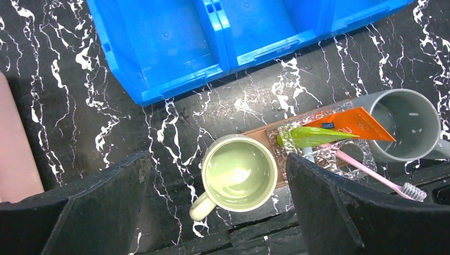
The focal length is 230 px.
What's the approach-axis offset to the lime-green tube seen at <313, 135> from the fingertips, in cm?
6.3
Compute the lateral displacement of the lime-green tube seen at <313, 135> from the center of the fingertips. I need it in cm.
right: 9.7
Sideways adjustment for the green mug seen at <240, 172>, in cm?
right: 3.2
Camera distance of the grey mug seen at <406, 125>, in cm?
32.6
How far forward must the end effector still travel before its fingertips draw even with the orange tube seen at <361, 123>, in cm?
6.9
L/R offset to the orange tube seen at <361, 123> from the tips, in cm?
right: 14.3
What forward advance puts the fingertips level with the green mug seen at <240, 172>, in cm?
9.4
